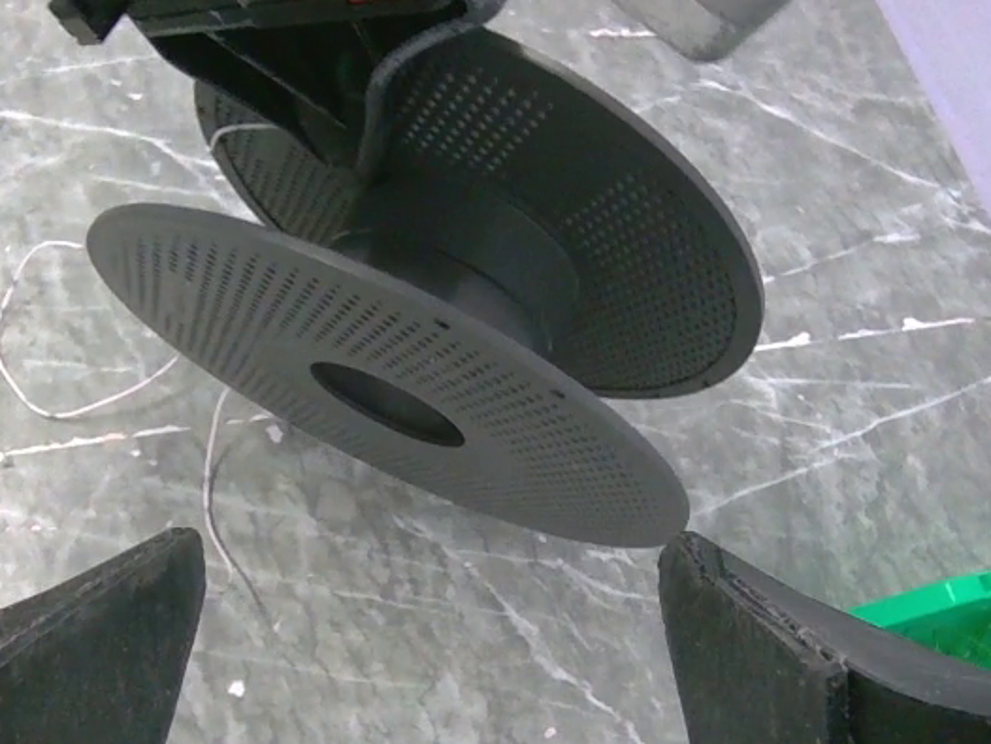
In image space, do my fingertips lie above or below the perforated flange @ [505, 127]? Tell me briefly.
The fingertips appear below the perforated flange @ [505, 127] in the photo.

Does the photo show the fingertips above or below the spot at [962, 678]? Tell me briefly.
In the photo, the fingertips are above the spot at [962, 678].

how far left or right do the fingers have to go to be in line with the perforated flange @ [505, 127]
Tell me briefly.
Something like 16 millimetres to the right.

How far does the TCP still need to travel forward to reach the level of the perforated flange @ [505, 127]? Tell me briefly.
116 millimetres from the fingertips.

